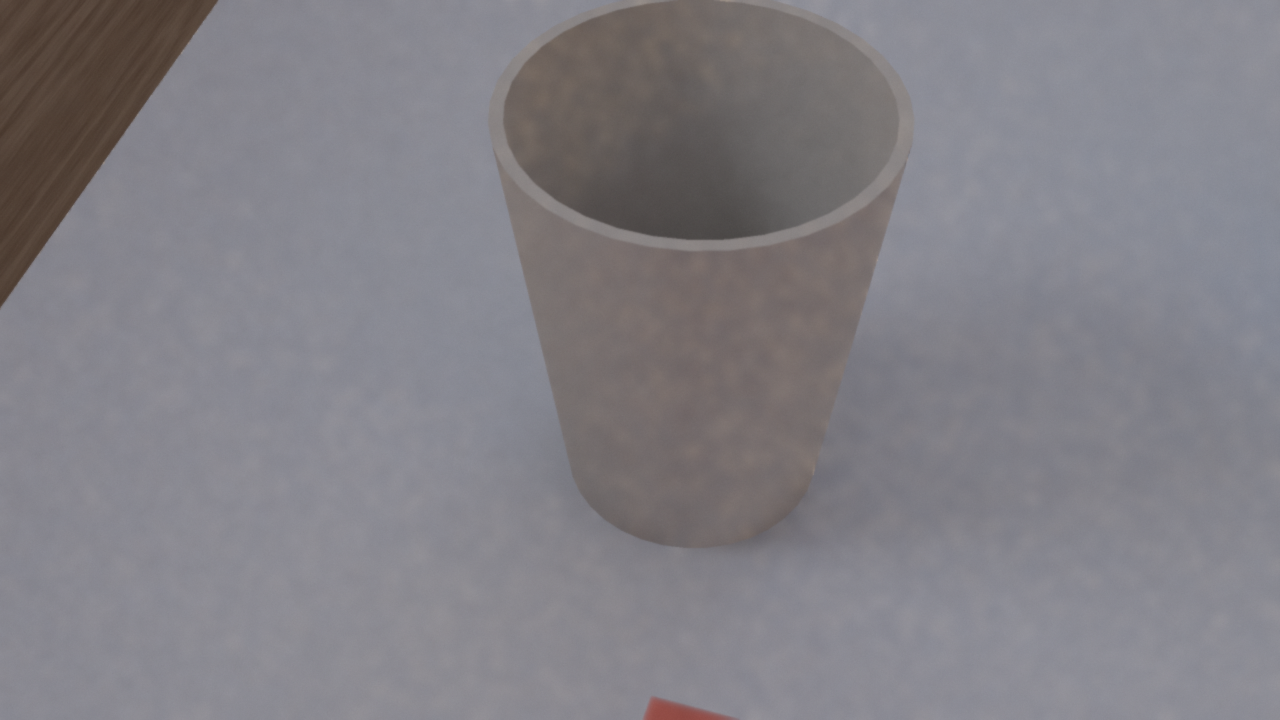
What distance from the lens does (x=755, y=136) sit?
0.39 meters

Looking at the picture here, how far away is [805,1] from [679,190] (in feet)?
0.58

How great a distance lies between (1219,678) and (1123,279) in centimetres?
12.7

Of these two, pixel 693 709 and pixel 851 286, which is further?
pixel 851 286

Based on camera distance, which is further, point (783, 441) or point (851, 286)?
point (783, 441)

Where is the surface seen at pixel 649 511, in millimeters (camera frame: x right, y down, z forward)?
(2, 34, 385)

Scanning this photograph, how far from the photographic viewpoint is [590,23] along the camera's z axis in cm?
36.6

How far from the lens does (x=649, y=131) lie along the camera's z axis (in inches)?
15.31

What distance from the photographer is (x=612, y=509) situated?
0.39 m

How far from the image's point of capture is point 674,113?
0.39 m

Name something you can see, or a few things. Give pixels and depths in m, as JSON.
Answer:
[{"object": "cup", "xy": [698, 327], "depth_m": 0.330}]

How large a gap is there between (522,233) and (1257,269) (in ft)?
0.74

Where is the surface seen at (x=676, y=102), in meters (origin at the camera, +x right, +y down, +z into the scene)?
(0.008, -0.058, 0.386)

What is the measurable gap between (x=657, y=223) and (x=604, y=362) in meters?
0.07

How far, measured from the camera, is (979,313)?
44.9 cm

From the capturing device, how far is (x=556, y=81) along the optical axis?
36.6 cm

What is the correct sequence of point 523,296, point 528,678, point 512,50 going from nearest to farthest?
point 528,678 < point 523,296 < point 512,50

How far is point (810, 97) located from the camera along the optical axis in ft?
1.23
